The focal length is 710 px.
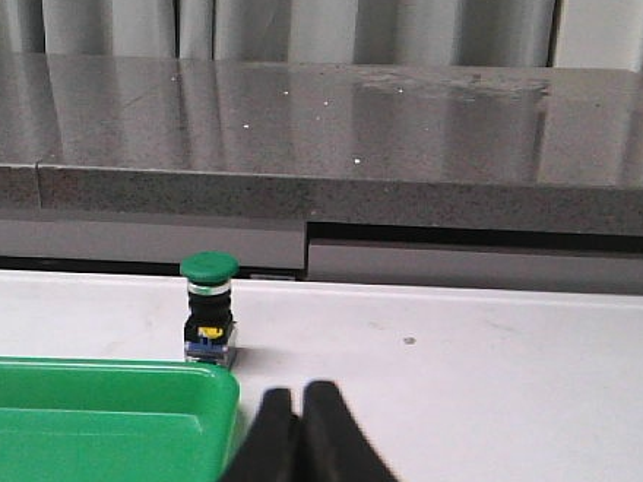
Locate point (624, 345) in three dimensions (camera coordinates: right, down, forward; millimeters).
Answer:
(221, 76, 530)

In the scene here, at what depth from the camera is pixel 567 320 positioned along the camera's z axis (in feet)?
1.839

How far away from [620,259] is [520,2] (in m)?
0.648

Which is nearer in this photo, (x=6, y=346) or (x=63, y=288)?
(x=6, y=346)

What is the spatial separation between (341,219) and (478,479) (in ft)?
0.833

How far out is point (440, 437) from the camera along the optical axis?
42.6 centimetres

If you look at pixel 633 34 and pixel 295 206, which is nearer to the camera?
pixel 295 206

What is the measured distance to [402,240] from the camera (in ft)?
2.012

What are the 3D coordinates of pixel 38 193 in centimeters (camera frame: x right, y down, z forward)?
(-23.8, -4.0, 59.9)

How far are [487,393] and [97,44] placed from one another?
948mm

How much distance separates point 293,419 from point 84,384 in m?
0.374

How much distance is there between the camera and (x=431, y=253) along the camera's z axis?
1.991 ft

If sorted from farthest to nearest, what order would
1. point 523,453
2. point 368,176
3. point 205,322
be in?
point 368,176, point 205,322, point 523,453

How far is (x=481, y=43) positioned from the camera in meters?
1.157

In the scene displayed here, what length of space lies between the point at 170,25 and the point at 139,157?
58.5cm

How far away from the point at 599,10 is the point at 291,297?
77.8cm

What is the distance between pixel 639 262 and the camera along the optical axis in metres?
0.599

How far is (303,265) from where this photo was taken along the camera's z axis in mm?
616

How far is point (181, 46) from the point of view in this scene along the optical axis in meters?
1.148

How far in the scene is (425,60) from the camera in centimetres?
116.0

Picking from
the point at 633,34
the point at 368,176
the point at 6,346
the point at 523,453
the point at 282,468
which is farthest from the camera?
the point at 633,34

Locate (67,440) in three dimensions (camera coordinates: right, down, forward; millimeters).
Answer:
(-148, 117, 417)

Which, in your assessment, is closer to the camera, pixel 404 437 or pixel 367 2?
pixel 404 437
